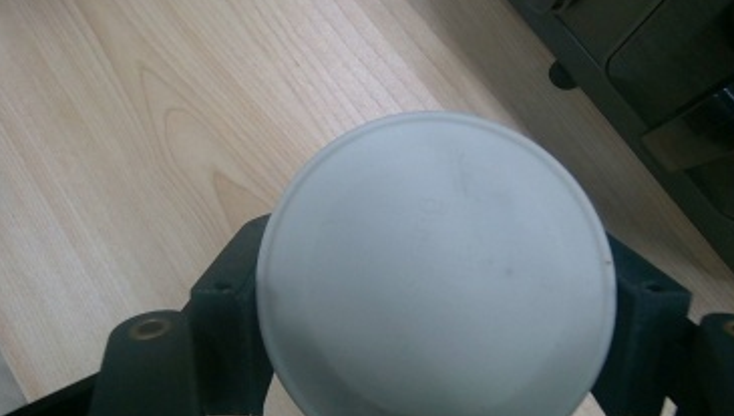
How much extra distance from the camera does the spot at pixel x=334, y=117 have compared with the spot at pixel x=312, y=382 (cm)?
20.7 centimetres behind.
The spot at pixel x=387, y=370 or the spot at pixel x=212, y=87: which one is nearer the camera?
It looks like the spot at pixel x=387, y=370 is nearer.
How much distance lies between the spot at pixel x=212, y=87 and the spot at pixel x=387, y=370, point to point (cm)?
Somewhere around 26.5 centimetres.
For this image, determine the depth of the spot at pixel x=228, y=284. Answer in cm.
Roughly 7.4 centimetres from the viewpoint.
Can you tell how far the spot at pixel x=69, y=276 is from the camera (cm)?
27.0 centimetres, roughly.
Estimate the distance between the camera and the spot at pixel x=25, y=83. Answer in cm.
Close to 30.1 centimetres.
